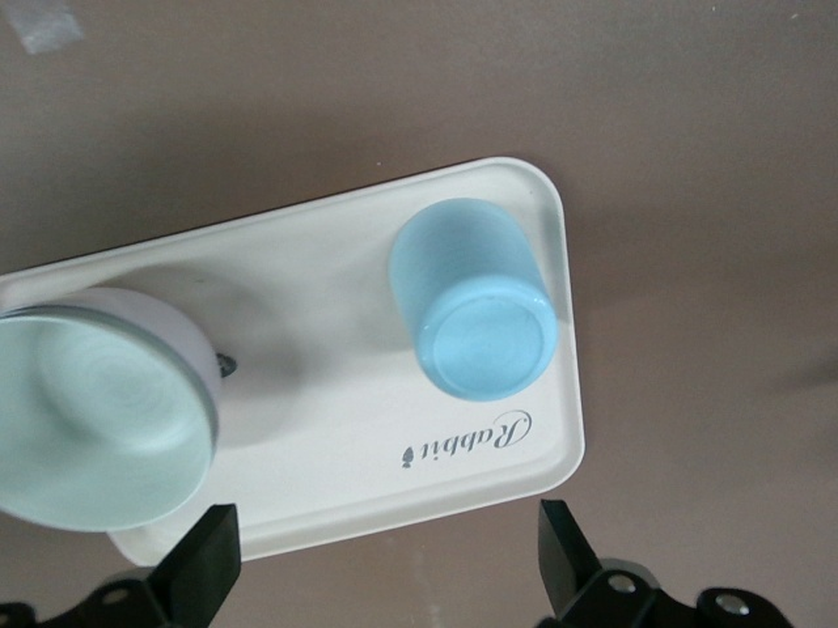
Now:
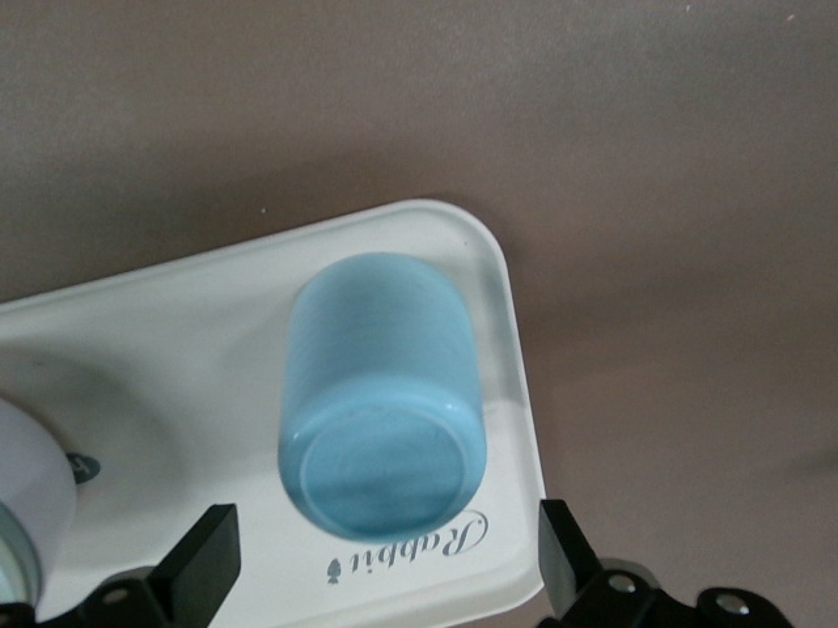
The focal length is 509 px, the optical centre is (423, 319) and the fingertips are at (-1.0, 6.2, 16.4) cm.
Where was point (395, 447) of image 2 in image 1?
[497, 328]
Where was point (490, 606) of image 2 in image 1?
[529, 488]
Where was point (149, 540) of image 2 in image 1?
[270, 426]
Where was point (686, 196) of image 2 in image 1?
[704, 158]
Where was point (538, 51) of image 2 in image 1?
[596, 42]
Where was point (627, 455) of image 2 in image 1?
[646, 369]
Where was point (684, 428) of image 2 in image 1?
[692, 348]
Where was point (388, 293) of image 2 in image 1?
[482, 226]
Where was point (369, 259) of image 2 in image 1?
[459, 202]
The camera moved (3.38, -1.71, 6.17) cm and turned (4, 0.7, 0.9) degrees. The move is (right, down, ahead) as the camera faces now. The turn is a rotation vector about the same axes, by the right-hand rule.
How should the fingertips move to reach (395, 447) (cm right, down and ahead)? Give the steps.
In image 1: (497, 328)
Lens distortion: small
Without the rotation = (497, 328) rotated by (-4, -0.7, -0.9) degrees = (491, 362)
Disparity in x = 491 - 395 = 96 px
Pixels from centre = 491 - 423 = 68 px
Depth = (focal length * move right - pixels from centre * move ahead) / disparity = (509 * 3.38 - 68 * 6.17) / 96 = (1720.42 - 419.56) / 96 = 1300.86 / 96 = 13.6 cm
Right of the camera = (x - centre x) * depth / focal length = (395 - 423) * 13.6 / 509 = -0.7 cm
Down from the camera = (y - centre y) * depth / focal length = (447 - 319) * 13.6 / 509 = 3.4 cm
Offset = (right, down, depth) - fingertips = (-0.7, 3.4, 13.6) - (-1.0, 6.2, 16.4) = (0.3, -2.8, -2.8) cm
Is that point where the fingertips would close? no
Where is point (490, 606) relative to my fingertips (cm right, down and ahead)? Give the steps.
In image 1: (529, 488)
Lens distortion: small
Without the rotation = (529, 488) rotated by (-4, -0.7, -0.9) degrees = (528, 526)
Disparity in y = 526 - 606 = -80 px
Pixels from centre = 526 - 319 = 207 px
Depth = (focal length * move down - pixels from centre * move ahead) / disparity = (509 * (-1.71) - 207 * 6.17) / (-80) = (-870.39 - 1277.19) / (-80) = -2147.58 / (-80) = 26.8 cm
Right of the camera = (x - centre x) * depth / focal length = (490 - 423) * 26.8 / 509 = 3.5 cm
Down from the camera = (y - centre y) * depth / focal length = (606 - 319) * 26.8 / 509 = 15.1 cm
Offset = (right, down, depth) - fingertips = (3.5, 15.1, 26.8) - (-1.0, 6.2, 16.4) = (4.5, 8.9, 10.4) cm
Is that point where the fingertips would close? no
